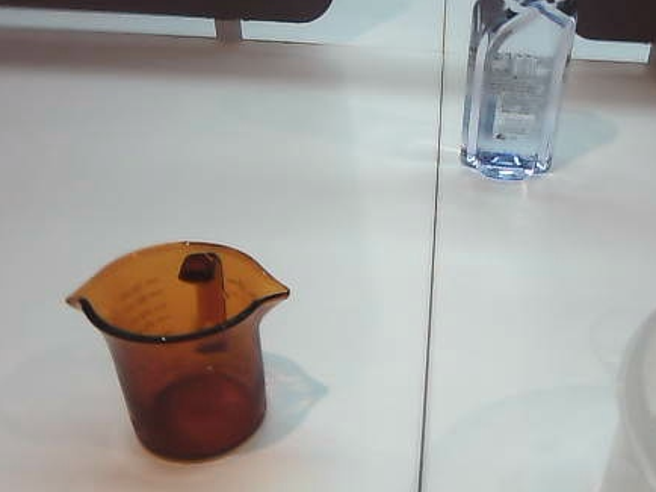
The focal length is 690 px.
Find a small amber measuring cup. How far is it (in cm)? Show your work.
Location: (177, 308)
Edge pixels: (152, 247), (250, 435)
Span in pixels = sqrt((250 - 152)**2 + (435 - 247)**2) = 212 px
Physical span ~ 7.8 cm
Depth = focal length * physical span / span in pixels = 690 * 7.8 / 212 = 25.4 cm
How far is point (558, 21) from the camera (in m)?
0.401
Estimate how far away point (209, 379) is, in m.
0.231
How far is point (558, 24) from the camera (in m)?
0.402
